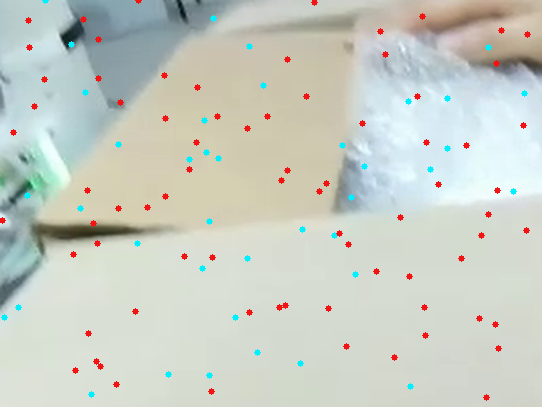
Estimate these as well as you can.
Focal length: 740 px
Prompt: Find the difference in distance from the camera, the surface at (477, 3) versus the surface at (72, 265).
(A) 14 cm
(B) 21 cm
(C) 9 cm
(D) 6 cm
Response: A

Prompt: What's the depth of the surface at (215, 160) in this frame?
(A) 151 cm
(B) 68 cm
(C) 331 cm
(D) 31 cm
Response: D

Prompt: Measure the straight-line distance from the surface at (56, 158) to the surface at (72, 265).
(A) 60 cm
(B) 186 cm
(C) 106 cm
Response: A

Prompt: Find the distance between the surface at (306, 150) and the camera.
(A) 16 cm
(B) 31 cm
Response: B

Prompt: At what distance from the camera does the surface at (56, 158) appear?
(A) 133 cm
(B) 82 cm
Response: B

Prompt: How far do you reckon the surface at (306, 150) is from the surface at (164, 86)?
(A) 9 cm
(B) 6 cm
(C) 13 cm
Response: C

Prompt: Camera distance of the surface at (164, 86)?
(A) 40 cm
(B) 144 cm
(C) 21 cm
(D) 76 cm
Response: A

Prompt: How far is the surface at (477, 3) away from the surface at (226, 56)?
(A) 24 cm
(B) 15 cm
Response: B

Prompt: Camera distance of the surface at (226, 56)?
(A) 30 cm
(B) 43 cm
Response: B

